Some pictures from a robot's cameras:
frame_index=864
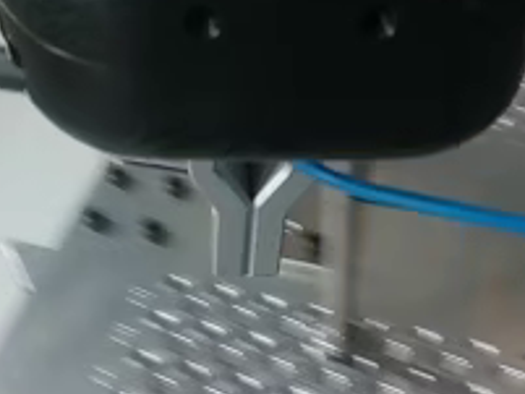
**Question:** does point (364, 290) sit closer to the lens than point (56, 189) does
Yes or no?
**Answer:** Yes

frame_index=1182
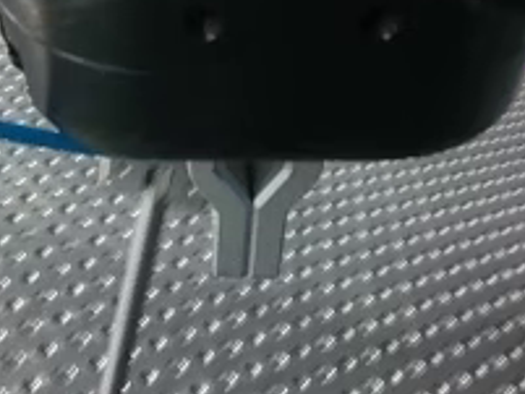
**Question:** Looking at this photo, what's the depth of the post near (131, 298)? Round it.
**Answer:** 24 centimetres

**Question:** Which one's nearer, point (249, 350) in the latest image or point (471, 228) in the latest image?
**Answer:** Point (249, 350) in the latest image

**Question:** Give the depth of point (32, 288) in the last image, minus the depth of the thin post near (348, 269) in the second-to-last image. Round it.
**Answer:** 4 centimetres

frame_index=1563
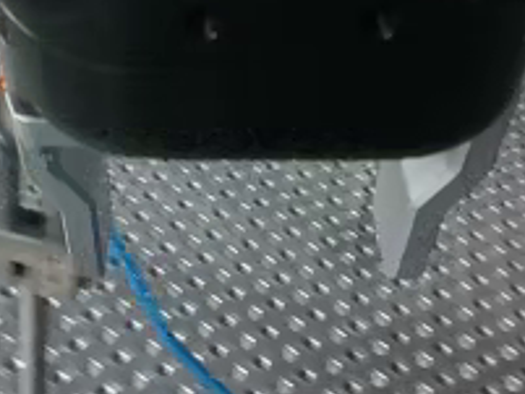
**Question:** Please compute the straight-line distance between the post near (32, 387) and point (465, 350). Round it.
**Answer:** 22 centimetres

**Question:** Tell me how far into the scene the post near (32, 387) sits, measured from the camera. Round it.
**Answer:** 25 centimetres

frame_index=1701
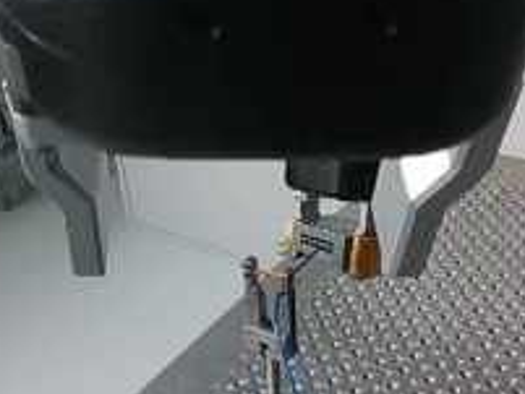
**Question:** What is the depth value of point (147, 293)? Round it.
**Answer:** 191 centimetres

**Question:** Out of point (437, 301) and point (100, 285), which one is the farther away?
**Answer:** Point (100, 285)

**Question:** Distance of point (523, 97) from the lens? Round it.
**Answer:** 142 centimetres

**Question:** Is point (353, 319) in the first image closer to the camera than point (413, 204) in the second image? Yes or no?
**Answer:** Yes

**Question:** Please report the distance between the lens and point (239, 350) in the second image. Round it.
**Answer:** 33 centimetres

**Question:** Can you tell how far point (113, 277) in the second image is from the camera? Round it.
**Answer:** 34 centimetres

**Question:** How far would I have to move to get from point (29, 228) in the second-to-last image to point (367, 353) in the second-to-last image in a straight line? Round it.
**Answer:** 21 centimetres

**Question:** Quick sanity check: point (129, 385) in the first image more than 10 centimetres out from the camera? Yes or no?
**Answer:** Yes

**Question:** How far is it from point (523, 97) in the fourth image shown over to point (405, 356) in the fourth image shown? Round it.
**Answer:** 89 centimetres

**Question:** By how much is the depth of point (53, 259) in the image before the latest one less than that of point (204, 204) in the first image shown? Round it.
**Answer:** 16 centimetres

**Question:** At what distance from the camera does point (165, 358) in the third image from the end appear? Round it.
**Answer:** 31 centimetres

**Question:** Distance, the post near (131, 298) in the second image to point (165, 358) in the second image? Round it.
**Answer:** 8 centimetres

